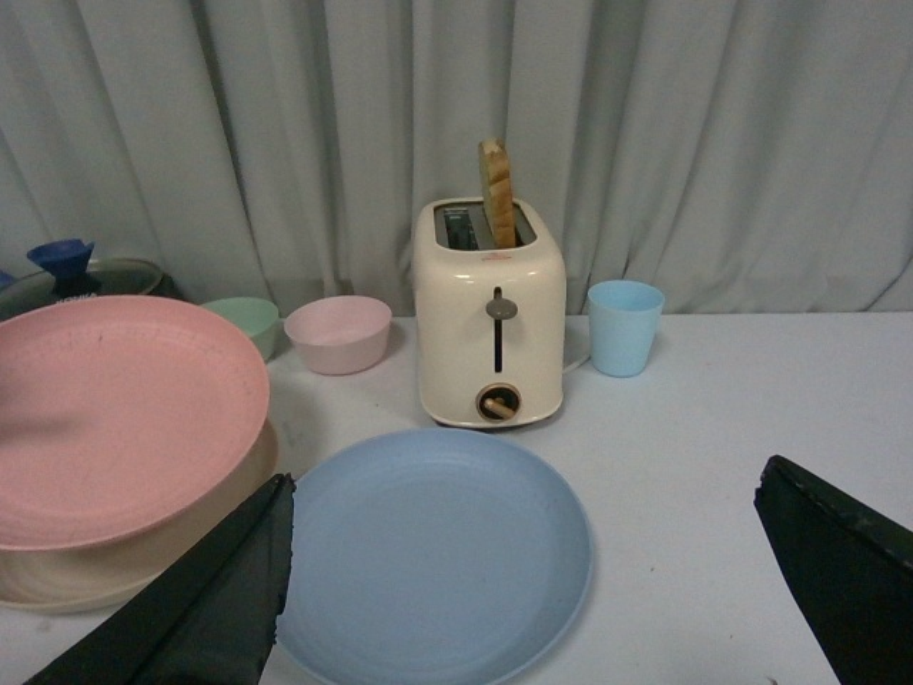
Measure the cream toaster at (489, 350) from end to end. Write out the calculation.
True span ≈ 18.8 cm
Endpoints: (489, 226), (489, 427)
Apparent span = 427 - 226 = 201 px
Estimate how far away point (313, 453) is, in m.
0.509
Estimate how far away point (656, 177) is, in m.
0.596
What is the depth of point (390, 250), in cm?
65.0
